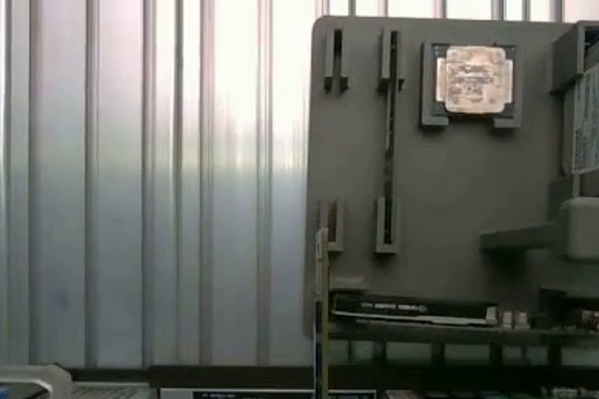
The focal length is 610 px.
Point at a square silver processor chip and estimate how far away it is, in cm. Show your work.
Position in the image: (478, 73)
Edges: (441, 80), (511, 80)
Span in pixels = 511 - 441 = 70 px
True span ≈ 4.6 cm
Depth = focal length * true span / span in pixels = 610 * 4.6 / 70 = 40.1 cm
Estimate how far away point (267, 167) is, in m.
0.41
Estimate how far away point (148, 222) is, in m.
0.42
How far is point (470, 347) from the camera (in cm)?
41.4
